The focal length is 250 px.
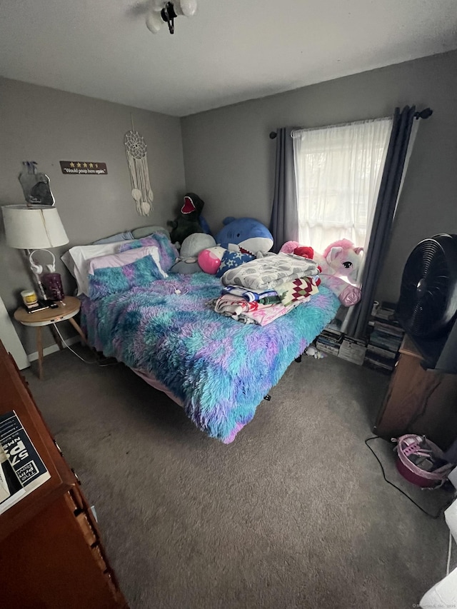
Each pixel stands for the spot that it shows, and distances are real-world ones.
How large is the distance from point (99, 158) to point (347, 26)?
214 cm

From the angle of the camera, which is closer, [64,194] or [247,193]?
[64,194]

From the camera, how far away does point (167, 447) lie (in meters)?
1.53

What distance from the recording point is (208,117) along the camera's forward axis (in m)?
2.72

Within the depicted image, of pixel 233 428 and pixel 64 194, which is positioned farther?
pixel 64 194

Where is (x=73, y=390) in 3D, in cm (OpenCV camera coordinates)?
(-120, 67, 197)

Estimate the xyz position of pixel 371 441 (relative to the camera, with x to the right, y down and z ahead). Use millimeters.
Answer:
(873, 836, 1541)

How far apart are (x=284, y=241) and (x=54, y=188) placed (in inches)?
84.1

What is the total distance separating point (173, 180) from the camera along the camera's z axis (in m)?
3.09

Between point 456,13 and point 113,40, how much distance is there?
1711 millimetres

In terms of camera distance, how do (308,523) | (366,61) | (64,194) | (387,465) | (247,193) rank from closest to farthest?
(308,523) → (387,465) → (366,61) → (64,194) → (247,193)

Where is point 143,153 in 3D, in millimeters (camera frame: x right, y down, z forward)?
(-913, -1611, 2703)

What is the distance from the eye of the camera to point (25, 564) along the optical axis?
23.1 inches

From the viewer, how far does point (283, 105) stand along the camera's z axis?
2250 millimetres

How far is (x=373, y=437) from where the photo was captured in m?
1.56

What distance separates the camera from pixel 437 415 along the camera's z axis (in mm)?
1415

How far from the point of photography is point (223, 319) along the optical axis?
1618mm

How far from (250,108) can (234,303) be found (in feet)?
6.72

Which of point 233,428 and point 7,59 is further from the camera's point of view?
point 7,59

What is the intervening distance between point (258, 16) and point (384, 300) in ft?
6.78

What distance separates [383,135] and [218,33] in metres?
1.30

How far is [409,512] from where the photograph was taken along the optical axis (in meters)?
1.21

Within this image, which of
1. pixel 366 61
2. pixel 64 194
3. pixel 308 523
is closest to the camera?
pixel 308 523
